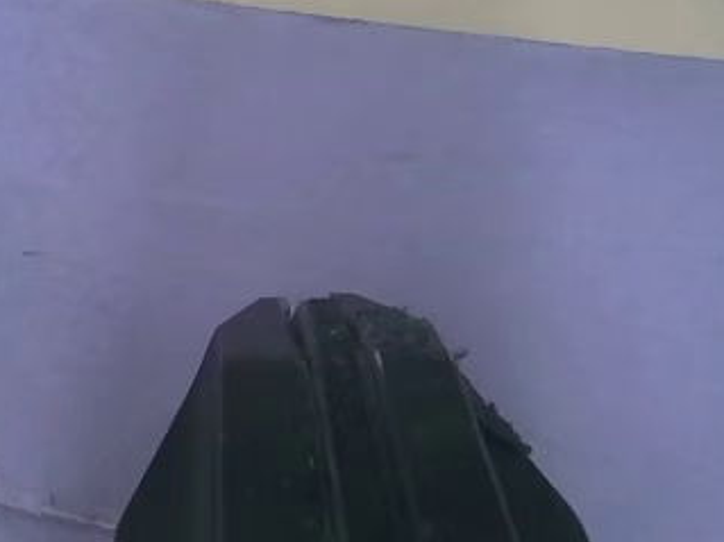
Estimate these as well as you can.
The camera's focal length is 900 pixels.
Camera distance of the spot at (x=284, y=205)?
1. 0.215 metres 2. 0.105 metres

2

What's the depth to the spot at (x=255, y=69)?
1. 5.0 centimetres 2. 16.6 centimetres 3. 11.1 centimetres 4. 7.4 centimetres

3

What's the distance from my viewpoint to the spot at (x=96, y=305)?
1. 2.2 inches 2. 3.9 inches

2

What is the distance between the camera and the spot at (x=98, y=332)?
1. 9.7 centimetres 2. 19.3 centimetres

1

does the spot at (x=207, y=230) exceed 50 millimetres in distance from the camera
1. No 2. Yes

2

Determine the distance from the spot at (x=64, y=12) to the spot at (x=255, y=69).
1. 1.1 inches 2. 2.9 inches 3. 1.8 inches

1

